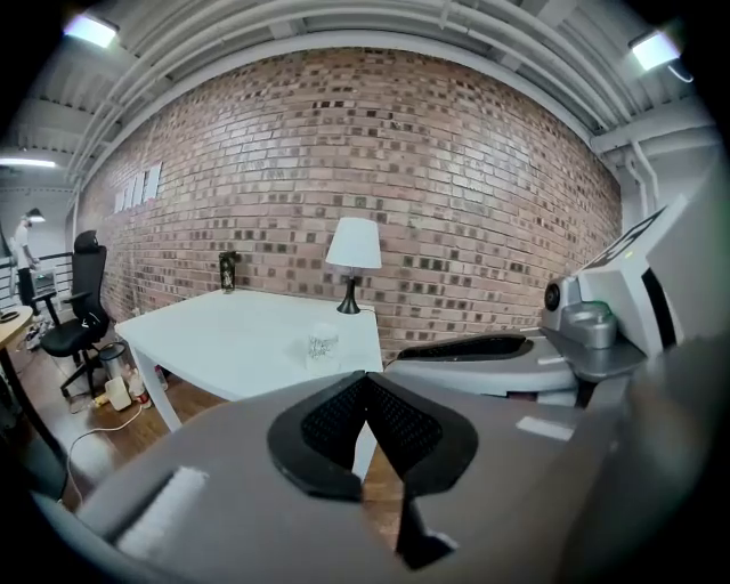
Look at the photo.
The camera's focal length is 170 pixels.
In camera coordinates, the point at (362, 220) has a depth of 58 cm.
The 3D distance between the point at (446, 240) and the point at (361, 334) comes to 61 cm.
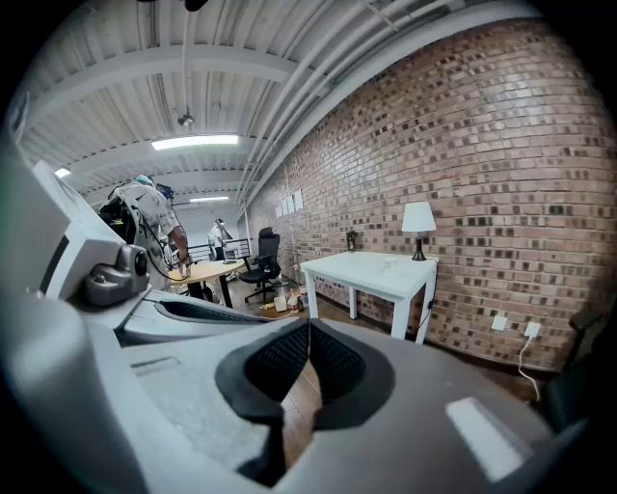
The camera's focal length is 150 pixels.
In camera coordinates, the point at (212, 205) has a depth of 453 cm.
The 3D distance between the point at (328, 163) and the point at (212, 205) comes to 473 cm.
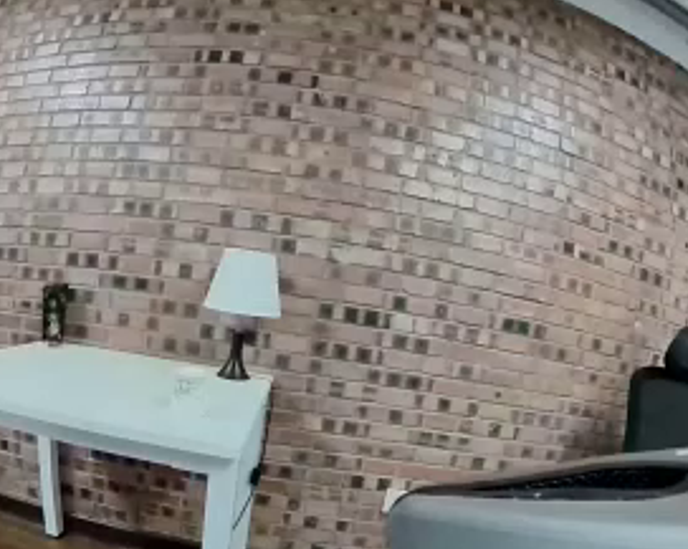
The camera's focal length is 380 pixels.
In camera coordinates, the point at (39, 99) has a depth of 119 cm.
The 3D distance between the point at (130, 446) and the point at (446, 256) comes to 107 cm.
